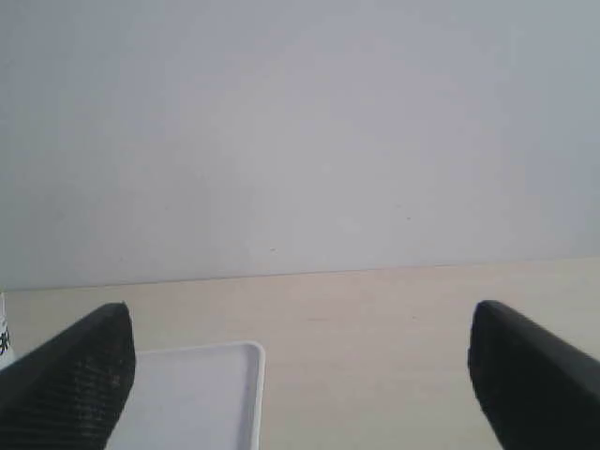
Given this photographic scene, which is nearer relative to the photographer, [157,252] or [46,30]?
[46,30]

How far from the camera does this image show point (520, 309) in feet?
1.901

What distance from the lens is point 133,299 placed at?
709mm

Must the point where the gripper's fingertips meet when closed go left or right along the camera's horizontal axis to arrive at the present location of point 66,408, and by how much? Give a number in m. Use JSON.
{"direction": "left", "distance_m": 0.046}

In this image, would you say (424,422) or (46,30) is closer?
(424,422)

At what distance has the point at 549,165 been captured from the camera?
2.118ft

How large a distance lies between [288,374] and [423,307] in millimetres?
209

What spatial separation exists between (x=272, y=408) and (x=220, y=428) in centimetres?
5.2

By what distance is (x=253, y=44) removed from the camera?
61.3 centimetres

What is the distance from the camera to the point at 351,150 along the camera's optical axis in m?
0.658

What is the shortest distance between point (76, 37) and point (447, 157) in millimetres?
531

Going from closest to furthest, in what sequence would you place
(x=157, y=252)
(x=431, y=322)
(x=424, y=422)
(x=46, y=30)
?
(x=424, y=422)
(x=431, y=322)
(x=46, y=30)
(x=157, y=252)

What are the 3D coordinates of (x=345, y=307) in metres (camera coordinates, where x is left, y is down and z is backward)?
(-0.063, 0.136, -0.620)

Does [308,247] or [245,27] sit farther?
[308,247]

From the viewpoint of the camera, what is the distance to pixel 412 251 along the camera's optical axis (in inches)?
27.89

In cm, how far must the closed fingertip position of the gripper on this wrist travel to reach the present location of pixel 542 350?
5.5

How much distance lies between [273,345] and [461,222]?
33.4cm

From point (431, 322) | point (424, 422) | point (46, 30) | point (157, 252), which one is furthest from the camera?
point (157, 252)

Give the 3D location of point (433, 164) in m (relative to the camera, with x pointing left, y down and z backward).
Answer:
(-0.191, -0.060, -0.657)

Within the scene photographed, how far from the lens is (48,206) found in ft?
2.382

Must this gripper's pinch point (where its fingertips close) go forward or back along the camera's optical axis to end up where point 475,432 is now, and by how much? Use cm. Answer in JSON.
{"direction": "forward", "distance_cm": 28.0}

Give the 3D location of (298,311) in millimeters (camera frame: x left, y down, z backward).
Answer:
(0, 141, -621)

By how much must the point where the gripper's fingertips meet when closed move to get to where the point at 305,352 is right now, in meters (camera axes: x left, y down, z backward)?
(-0.006, 0.133, -0.409)

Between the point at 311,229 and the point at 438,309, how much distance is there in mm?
218

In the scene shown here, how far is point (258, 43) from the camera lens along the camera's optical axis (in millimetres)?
613

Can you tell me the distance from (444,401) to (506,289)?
25.1cm

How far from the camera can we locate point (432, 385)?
461 mm
